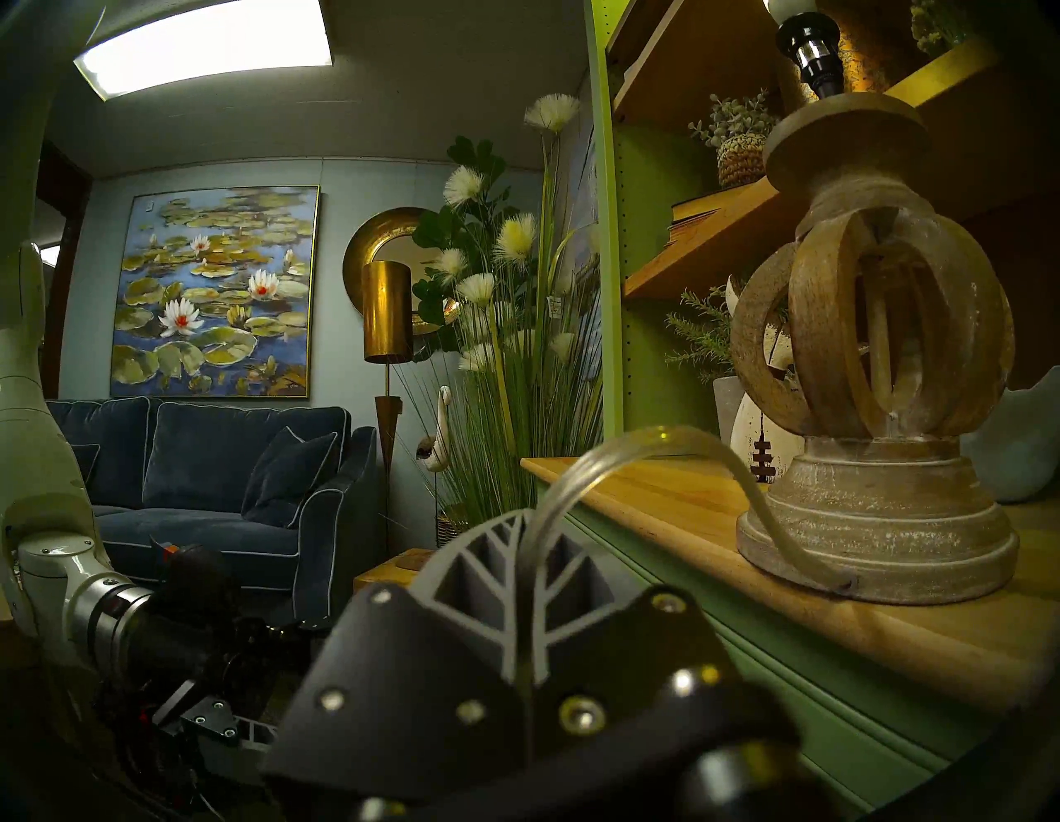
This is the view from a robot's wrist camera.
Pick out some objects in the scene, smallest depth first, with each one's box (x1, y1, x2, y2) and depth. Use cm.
white decorative figurine: [726, 278, 805, 483], 40.4 cm
succulent in woven pot: [689, 89, 778, 188], 52.8 cm
green potted plant: [665, 286, 744, 444], 57.0 cm
white bird figurine: [417, 385, 451, 473], 131.4 cm
blue velvet sofa: [48, 397, 387, 625], 151.2 cm
wooden table lamp: [361, 261, 413, 477], 167.7 cm
water lily painting: [111, 186, 319, 398], 195.1 cm
round gold mirror: [343, 207, 459, 336], 219.5 cm

